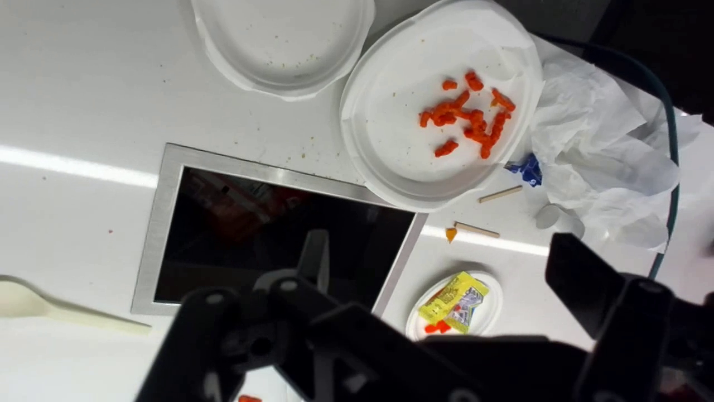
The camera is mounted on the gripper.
Q1. Camera distance of the small plate at 493,315? Tell me briefly.
A1. I'd estimate 594 millimetres.

Q2. is the spot at 660,178 behind the spot at 389,109 depth-wise
A2. Yes.

Q3. Does the spot at 35,351 fall at a range of less than 200 millimetres from the camera?
A3. No.

Q4. The spot at 660,178 and the small plate at 493,315: distance? Tell me briefly.
A4. About 276 millimetres, straight-line.

Q5. does the spot at 173,214 sit further than 510 millimetres away from the lens
A5. No.

